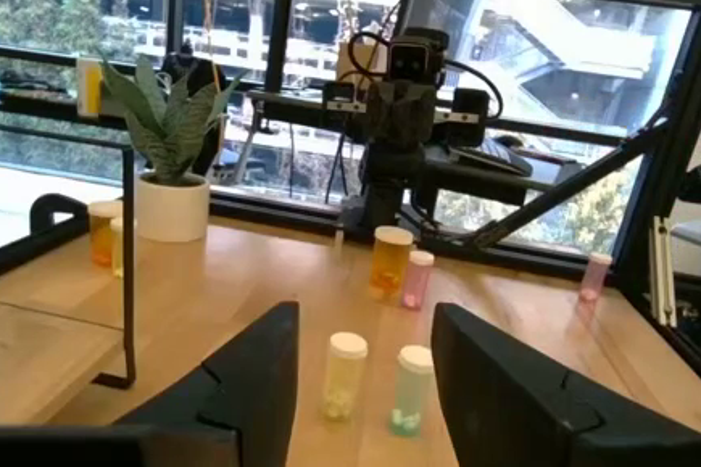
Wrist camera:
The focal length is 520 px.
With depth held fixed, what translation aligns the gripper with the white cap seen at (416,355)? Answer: I'd say 0.056m to the right and 0.147m down.
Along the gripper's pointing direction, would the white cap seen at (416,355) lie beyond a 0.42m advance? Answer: No
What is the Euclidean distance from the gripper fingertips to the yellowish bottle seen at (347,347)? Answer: Looks like 0.264m.
